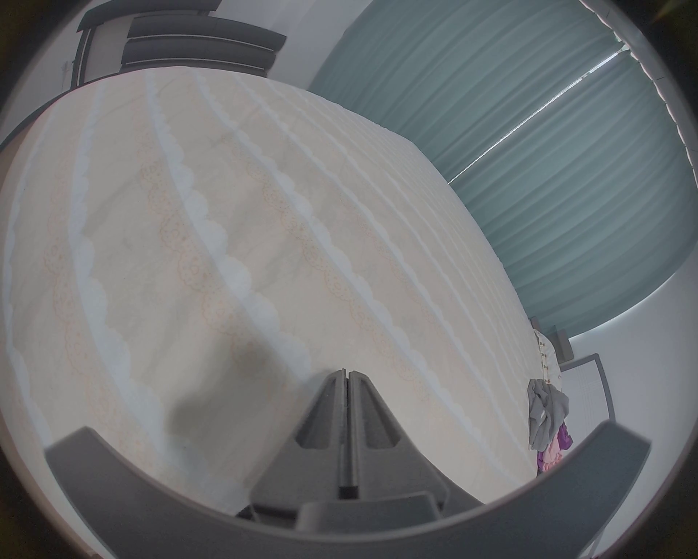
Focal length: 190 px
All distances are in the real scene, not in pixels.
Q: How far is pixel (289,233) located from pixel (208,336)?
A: I'd say 0.088 m.
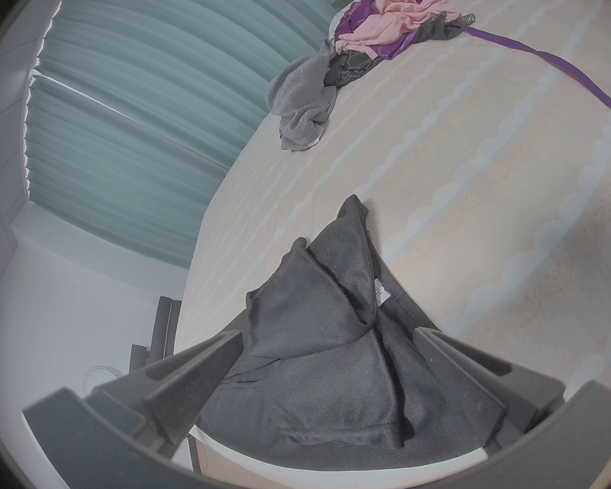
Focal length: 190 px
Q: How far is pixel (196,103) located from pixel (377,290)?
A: I'd say 1.729 m.
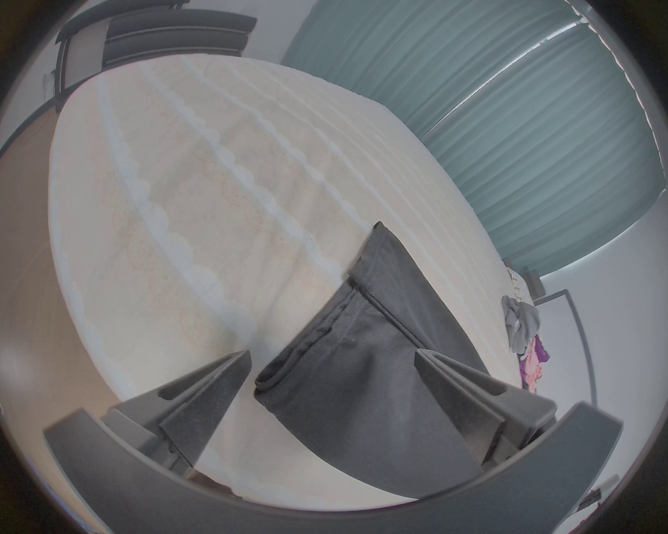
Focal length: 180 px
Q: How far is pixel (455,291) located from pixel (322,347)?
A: I'd say 0.266 m.
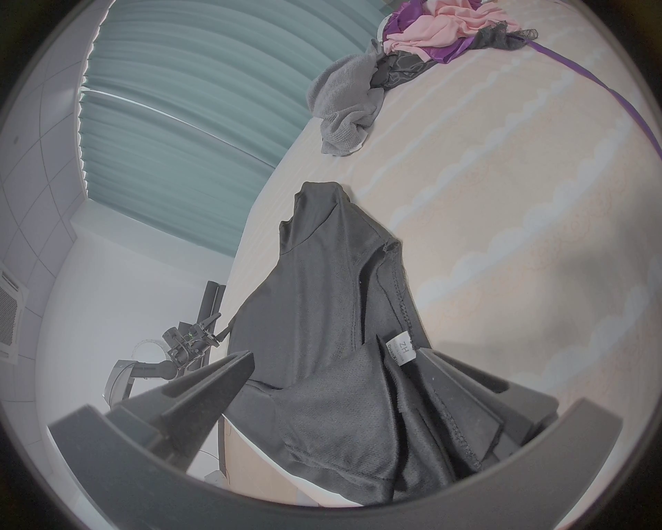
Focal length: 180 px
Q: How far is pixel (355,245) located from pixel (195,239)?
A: I'd say 2.764 m.
